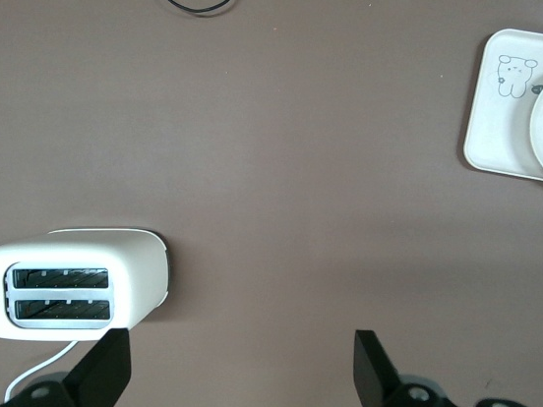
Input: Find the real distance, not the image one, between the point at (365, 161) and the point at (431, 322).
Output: Approximately 29.1 cm.
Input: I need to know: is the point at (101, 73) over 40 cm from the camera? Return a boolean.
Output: True
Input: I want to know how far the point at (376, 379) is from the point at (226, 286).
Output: Approximately 54.2 cm.
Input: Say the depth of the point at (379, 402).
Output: Approximately 11.7 cm.
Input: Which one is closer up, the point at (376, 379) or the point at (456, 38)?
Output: The point at (376, 379).
